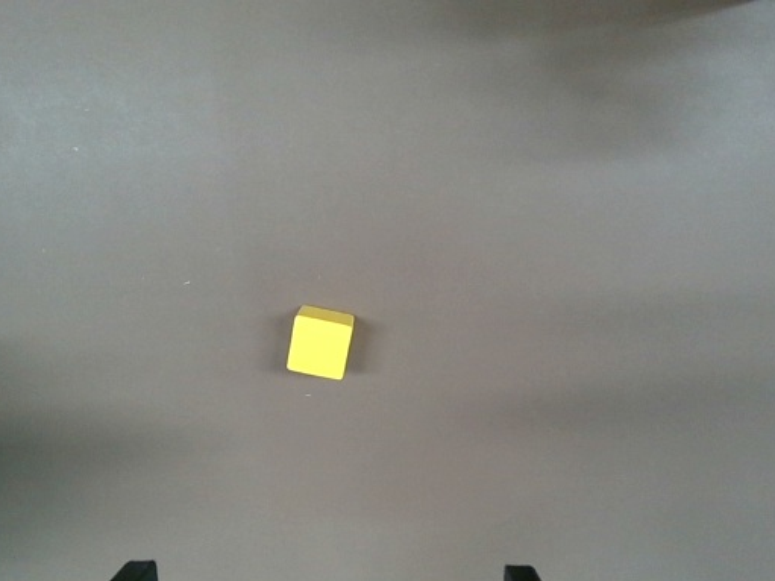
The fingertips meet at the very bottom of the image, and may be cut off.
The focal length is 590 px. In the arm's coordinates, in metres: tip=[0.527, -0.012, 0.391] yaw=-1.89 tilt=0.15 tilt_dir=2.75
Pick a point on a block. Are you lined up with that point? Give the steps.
Block: at (320, 342)
Where the gripper would land: (363, 320)
Offset right in the image: about -0.035 m
Offset up in the image: about -0.011 m
Image right, in the arm's axes = (cos(yaw), sin(yaw)) = (cos(-1.89), sin(-1.89)) = (-0.314, -0.949)
Image up, in the arm's axes = (-sin(yaw), cos(yaw)) = (0.949, -0.314)
Move = offset right * image right + offset up * image up = -0.035 * (-0.314, -0.949) + (-0.011) * (0.949, -0.314) = (0.001, 0.037) m
New position = tip + move = (0.527, -0.012) + (0.001, 0.037) = (0.528, 0.025) m
Distance to move = sqrt(0.001^2 + 0.037^2) = 0.037 m
Lined up (within 0.02 m)? 0.037 >= 0.02, so no
